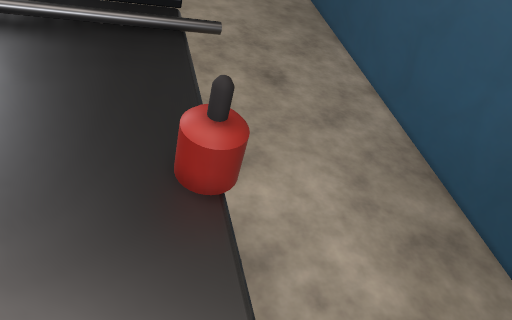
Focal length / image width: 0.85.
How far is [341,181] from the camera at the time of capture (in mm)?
2053

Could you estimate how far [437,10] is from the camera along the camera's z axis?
2.236 meters

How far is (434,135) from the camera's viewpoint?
2.260 metres

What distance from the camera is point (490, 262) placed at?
6.158 feet

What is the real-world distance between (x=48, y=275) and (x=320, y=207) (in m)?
1.493

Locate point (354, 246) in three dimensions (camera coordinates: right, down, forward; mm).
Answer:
(401, 352, 1776)

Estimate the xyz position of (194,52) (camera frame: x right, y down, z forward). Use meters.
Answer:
(-0.370, -0.646, 2.624)

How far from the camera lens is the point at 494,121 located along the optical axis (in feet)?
6.255

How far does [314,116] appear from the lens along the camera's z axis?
2402mm

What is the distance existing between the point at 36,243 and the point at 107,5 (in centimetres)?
66.3

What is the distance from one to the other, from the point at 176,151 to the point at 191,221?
107mm

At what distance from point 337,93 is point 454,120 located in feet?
2.385

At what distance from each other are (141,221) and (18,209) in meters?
0.153

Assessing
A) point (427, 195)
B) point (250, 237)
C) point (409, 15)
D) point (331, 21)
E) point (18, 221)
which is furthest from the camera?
point (331, 21)

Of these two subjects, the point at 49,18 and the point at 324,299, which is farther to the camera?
the point at 324,299

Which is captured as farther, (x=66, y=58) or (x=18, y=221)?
(x=66, y=58)

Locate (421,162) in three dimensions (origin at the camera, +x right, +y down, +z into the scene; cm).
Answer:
(87.4, 1.3, 230.4)

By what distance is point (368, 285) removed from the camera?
1.649 m

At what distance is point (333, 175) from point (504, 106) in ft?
2.568

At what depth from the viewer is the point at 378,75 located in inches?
107.53

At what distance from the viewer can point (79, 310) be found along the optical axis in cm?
47.7

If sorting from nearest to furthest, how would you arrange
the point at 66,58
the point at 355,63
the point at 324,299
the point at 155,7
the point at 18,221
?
1. the point at 18,221
2. the point at 66,58
3. the point at 155,7
4. the point at 324,299
5. the point at 355,63
